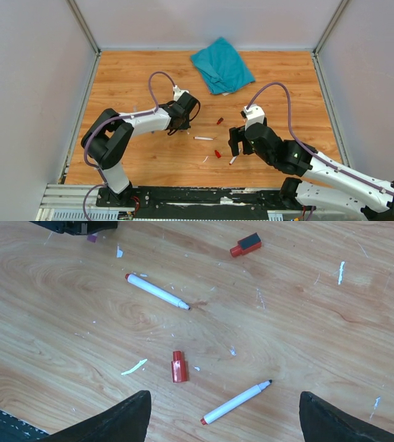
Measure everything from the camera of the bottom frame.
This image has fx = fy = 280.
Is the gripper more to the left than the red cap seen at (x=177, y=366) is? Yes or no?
no

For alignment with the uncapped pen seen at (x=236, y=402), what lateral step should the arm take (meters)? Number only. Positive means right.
0.016

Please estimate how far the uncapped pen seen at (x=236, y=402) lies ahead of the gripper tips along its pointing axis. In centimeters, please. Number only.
7.4

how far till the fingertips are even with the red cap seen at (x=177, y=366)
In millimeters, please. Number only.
107

